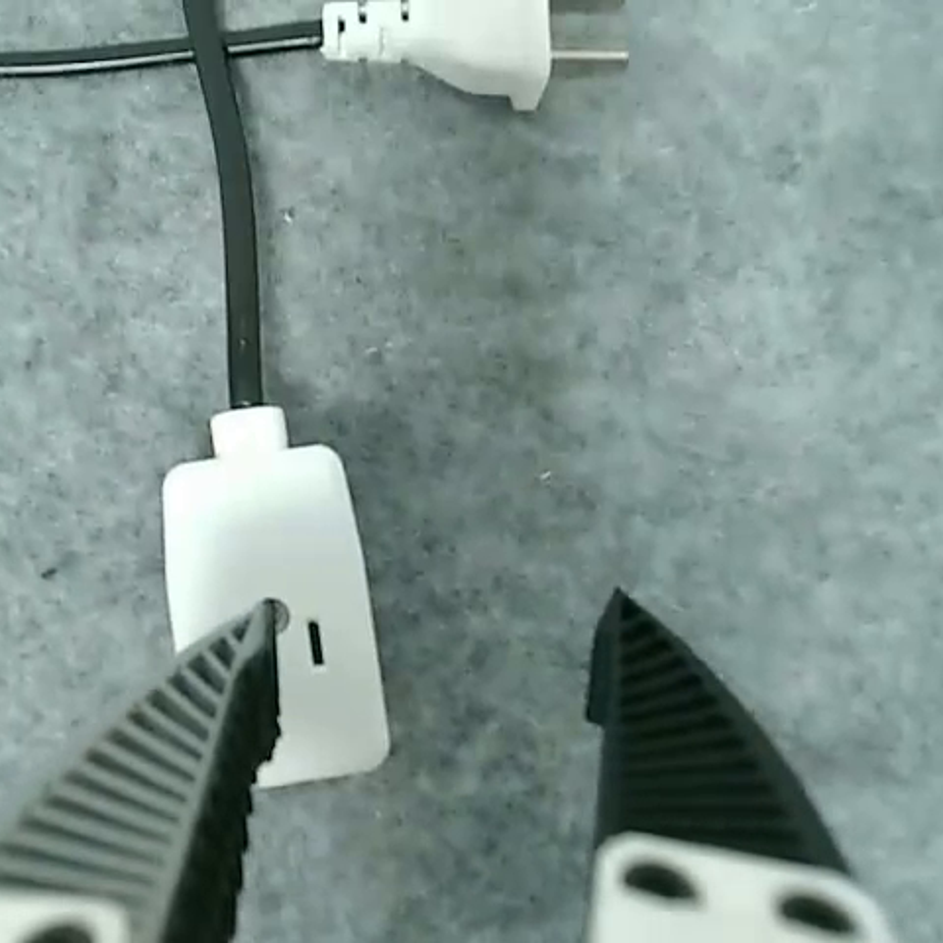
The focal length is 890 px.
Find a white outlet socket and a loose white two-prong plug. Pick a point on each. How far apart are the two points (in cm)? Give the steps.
White outlet socket: at (281, 570), depth: about 13.4 cm
Loose white two-prong plug: at (446, 40), depth: about 15.2 cm
Gap in the image plane: about 9.2 cm
Depth gap = 15.2 - 13.4 = 1.8 cm
Straight-line distance = sqrt(gap in the image plane^2 + depth gap^2) = sqrt(9.2^2 + 1.8^2) = 9.4 cm
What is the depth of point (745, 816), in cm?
8.4
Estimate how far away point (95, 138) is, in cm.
15.8
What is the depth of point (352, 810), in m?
0.151
